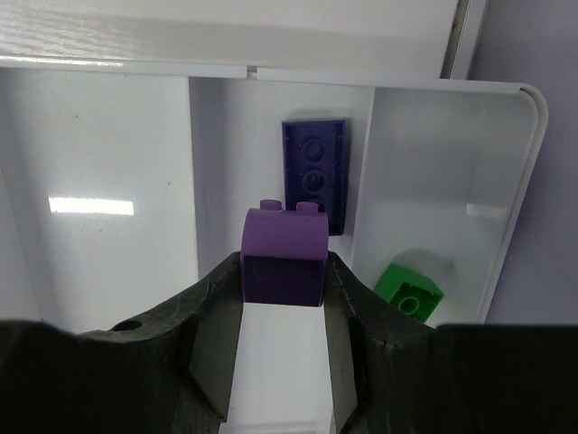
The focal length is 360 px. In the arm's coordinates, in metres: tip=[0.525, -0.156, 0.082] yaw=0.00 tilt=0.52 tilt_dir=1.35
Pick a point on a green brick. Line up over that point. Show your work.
Green brick: at (407, 294)
Spot straight below the gripper: (283, 259)
Offset right in the picture ≈ 0.078 m
Offset up in the picture ≈ -0.051 m
Picture right, in the arm's axes = (cos(yaw), sin(yaw)) = (cos(0.00), sin(0.00)) = (1.000, 0.000)
Picture up, in the arm's axes = (-sin(yaw), cos(yaw)) = (0.000, 1.000)
Move = offset right * picture right + offset up * picture up = 0.078 * (1.000, 0.000) + (-0.051) * (0.000, 1.000) = (0.078, -0.051) m
Target = tip + move = (0.525, -0.156) + (0.078, -0.051) = (0.603, -0.207) m
Length of the move = sqrt(0.078^2 + (-0.051)^2) = 0.093 m
Lined up before the move (within 0.02 m)? 0.093 >= 0.02, so no
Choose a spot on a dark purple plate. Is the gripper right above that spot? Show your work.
Dark purple plate: at (314, 174)
Spot straight below the gripper: (283, 259)
Offset right in the picture ≈ 0.020 m
Offset up in the picture ≈ 0.024 m
Picture right, in the arm's axes = (cos(yaw), sin(yaw)) = (cos(0.00), sin(0.00)) = (1.000, 0.000)
Picture up, in the arm's axes = (-sin(yaw), cos(yaw)) = (0.000, 1.000)
Move = offset right * picture right + offset up * picture up = 0.020 * (1.000, 0.000) + 0.024 * (0.000, 1.000) = (0.020, 0.024) m
Target = tip + move = (0.525, -0.156) + (0.020, 0.024) = (0.545, -0.132) m
Length of the move = sqrt(0.020^2 + 0.024^2) = 0.031 m
Lined up (within 0.02 m)? 0.031 >= 0.02, so no
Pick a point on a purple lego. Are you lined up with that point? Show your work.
Purple lego: at (284, 244)
Spot straight below the gripper: (283, 259)
Offset right in the picture ≈ 0.000 m
Offset up in the picture ≈ 0.012 m
Picture right, in the arm's axes = (cos(yaw), sin(yaw)) = (cos(0.00), sin(0.00)) = (1.000, 0.000)
Picture up, in the arm's axes = (-sin(yaw), cos(yaw)) = (0.000, 1.000)
Move = offset right * picture right + offset up * picture up = 0.000 * (1.000, 0.000) + 0.012 * (0.000, 1.000) = (0.000, 0.012) m
Target = tip + move = (0.525, -0.156) + (0.000, 0.012) = (0.525, -0.144) m
Length of the move = sqrt(0.000^2 + 0.012^2) = 0.012 m
Lined up (within 0.02 m)? 0.012 < 0.02, so yes
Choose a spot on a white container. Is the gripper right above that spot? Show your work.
White container: at (532, 108)
Spot straight below the gripper: (283, 259)
Offset right in the picture ≈ 0.118 m
Offset up in the picture ≈ 0.058 m
Picture right, in the arm's axes = (cos(yaw), sin(yaw)) = (cos(0.00), sin(0.00)) = (1.000, 0.000)
Picture up, in the arm's axes = (-sin(yaw), cos(yaw)) = (0.000, 1.000)
Move = offset right * picture right + offset up * picture up = 0.118 * (1.000, 0.000) + 0.058 * (0.000, 1.000) = (0.118, 0.058) m
Target = tip + move = (0.525, -0.156) + (0.118, 0.058) = (0.643, -0.098) m
Length of the move = sqrt(0.118^2 + 0.058^2) = 0.131 m
Lined up (within 0.02 m)? 0.131 >= 0.02, so no
